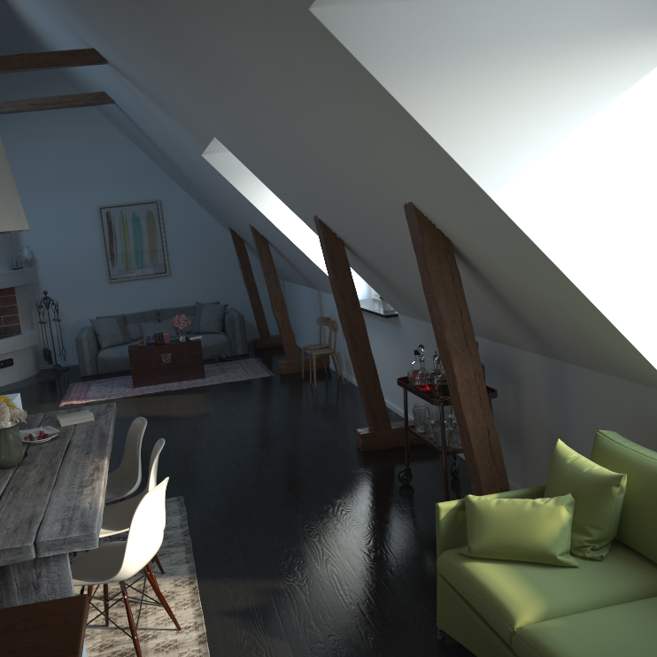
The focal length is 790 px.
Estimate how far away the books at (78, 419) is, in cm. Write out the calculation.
Endpoints: (58, 421), (93, 414)
True size ≈ 22.6 cm
Size in the image = sqrt((93 - 58)^2 + (421 - 414)^2) = 36 px
Depth = focal length * true size / size in the image = 790 * 22.6 / 36 = 495.9 cm
